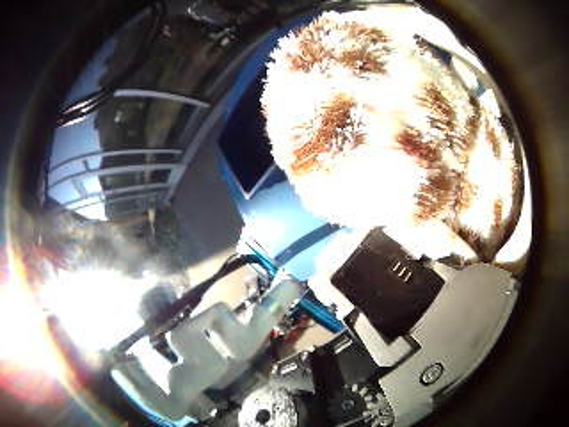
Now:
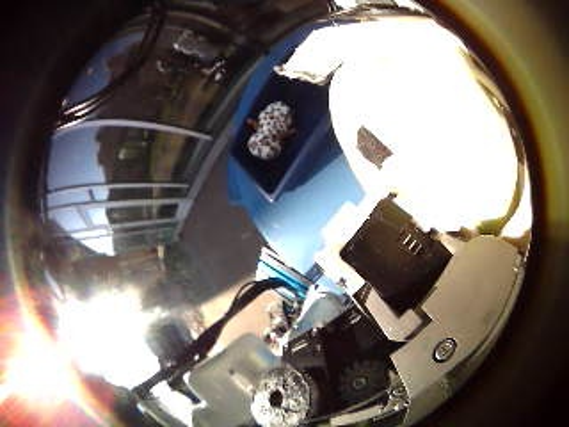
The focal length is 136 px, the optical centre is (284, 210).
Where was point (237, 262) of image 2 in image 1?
[224, 231]
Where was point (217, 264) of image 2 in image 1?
[205, 231]
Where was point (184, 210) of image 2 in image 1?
[176, 176]
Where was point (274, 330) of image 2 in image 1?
[249, 298]
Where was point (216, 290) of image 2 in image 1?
[201, 256]
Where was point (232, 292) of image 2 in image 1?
[215, 259]
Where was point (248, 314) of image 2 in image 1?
[227, 282]
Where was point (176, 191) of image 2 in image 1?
[170, 156]
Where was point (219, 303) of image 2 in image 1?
[204, 268]
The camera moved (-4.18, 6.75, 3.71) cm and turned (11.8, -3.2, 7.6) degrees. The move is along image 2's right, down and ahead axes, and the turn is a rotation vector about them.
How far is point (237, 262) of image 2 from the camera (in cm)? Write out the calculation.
Same point in image 1: (224, 231)
Lens distortion: small
With the camera's turn undone = (224, 231) rotated by (-11.8, 3.2, -7.6) degrees = (235, 268)
Parallax in y = 268 - 262 = 6 px, too small to triangulate
Estimated depth ≈ 180.5 cm
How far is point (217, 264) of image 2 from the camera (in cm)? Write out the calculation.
Same point in image 1: (205, 231)
Lens distortion: too large to triangulate
Estimated depth ≈ 215.6 cm
